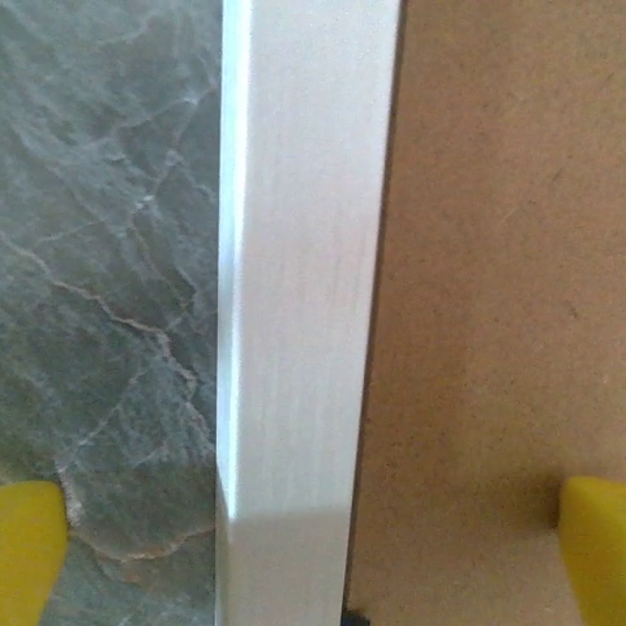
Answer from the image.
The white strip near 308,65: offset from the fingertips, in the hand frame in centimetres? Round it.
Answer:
0 centimeters to the left, 7 centimeters up and 0 centimeters back
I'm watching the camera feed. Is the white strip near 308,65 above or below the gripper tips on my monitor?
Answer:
above
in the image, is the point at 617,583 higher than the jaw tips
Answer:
no
